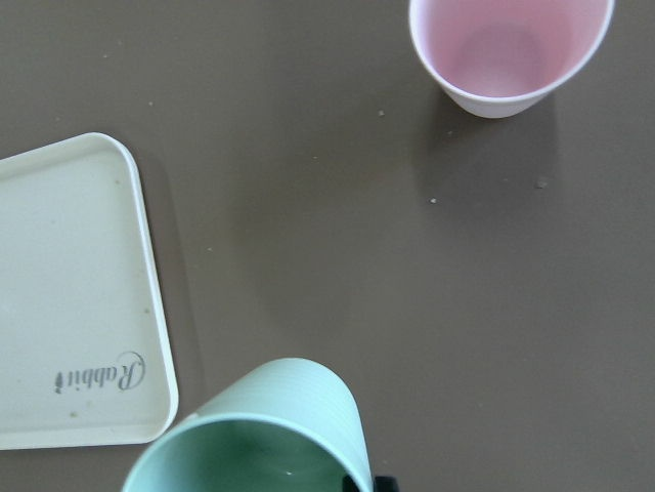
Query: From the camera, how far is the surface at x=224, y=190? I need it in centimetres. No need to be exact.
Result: ~32 cm.
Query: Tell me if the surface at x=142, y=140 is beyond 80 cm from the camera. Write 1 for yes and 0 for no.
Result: 0
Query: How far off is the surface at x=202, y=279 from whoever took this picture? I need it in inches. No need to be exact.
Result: ~13 in.
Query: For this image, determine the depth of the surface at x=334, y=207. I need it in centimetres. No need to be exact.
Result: ~30 cm.
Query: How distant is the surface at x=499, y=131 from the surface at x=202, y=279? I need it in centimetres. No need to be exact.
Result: ~21 cm.
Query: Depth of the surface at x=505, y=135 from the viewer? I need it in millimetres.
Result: ~267 mm.
